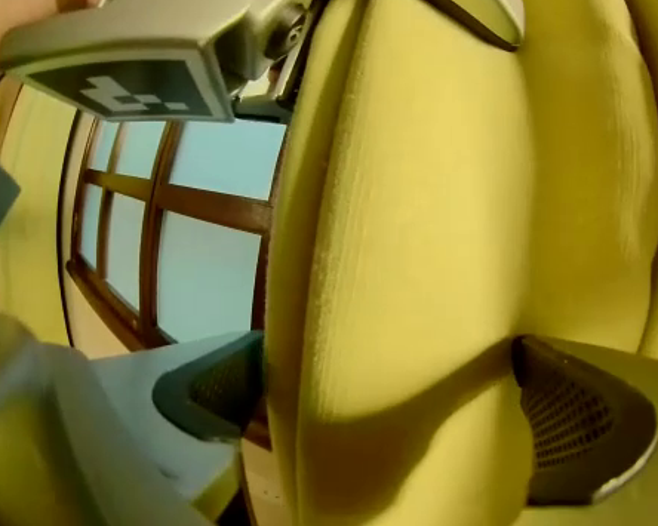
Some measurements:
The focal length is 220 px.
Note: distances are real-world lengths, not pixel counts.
Distance, the spot at pixel x=234, y=227 to the spot at pixel x=261, y=245?

0.050m

i need the depth for the spot at pixel x=190, y=193

0.333m

So how far away from us is the spot at pixel x=228, y=325 in this picture?

0.323m

Determine whether the spot at pixel x=208, y=251 is located at a distance greater than 0.14m from the camera. Write 1 for yes and 0 for no.

1

Report the depth value at the spot at pixel x=191, y=268.

0.343m

Estimate the camera's range to the spot at pixel x=237, y=215.

0.296m

Depth to the spot at pixel x=234, y=227, please.

0.300m

How far would I have to move to get from the spot at pixel x=228, y=325 to the spot at pixel x=190, y=193 in a straight line?

0.205m

